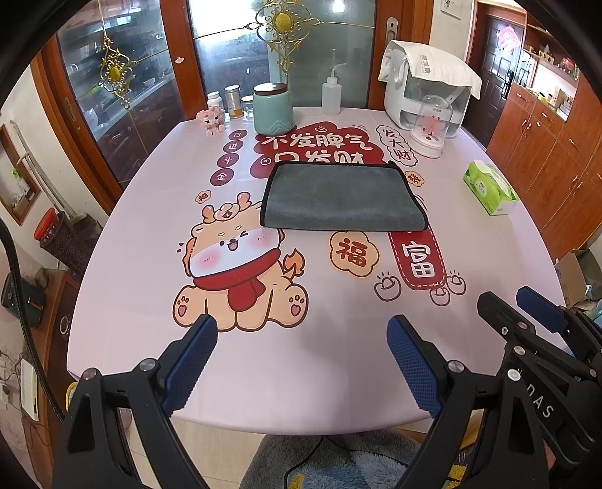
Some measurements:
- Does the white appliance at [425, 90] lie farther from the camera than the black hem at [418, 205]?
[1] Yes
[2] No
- [1] Yes
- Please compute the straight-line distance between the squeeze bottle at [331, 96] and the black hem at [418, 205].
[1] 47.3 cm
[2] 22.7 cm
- [1] 47.3 cm
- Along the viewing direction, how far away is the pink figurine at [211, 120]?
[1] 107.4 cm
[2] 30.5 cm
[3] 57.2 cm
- [3] 57.2 cm
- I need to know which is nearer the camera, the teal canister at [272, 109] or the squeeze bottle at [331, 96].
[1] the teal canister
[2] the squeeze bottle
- [1] the teal canister
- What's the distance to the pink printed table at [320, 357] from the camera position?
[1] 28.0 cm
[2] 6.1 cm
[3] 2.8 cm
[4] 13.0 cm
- [1] 28.0 cm
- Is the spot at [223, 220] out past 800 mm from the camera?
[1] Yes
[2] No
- [2] No
